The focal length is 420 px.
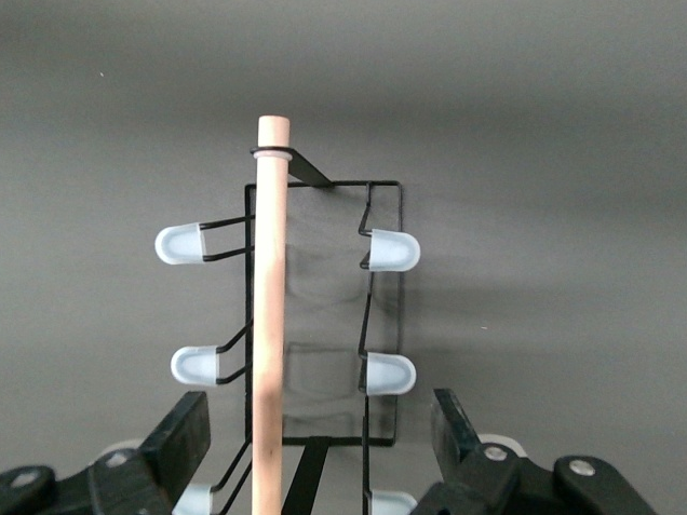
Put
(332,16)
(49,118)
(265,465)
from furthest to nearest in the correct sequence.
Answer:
1. (49,118)
2. (332,16)
3. (265,465)

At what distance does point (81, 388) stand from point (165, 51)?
0.312 metres

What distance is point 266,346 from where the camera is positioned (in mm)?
188

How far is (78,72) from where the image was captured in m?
0.370

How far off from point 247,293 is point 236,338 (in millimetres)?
41

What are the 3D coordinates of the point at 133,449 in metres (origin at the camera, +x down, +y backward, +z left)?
(0.053, -0.114, 0.058)

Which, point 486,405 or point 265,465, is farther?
point 486,405

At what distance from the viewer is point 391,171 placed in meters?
0.353

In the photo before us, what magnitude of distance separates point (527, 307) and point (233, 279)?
253mm

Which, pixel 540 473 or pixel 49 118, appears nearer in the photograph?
pixel 540 473

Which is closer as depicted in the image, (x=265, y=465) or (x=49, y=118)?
(x=265, y=465)

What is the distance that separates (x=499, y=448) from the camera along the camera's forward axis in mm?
106

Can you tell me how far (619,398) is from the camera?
347mm

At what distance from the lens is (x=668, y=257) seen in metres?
0.339

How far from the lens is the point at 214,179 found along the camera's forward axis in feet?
1.197

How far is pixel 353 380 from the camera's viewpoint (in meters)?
0.364

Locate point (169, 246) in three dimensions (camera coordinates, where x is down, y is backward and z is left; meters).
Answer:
(-0.005, -0.211, 0.088)

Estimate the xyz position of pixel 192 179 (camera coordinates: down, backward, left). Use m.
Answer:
(-0.068, -0.366, 0.131)

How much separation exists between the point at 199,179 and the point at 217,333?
13.6 cm

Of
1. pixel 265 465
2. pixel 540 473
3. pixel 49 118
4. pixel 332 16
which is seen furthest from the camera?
pixel 49 118

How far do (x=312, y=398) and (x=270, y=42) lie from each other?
0.309 meters

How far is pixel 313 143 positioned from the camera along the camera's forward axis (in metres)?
0.357

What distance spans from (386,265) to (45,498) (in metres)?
0.152
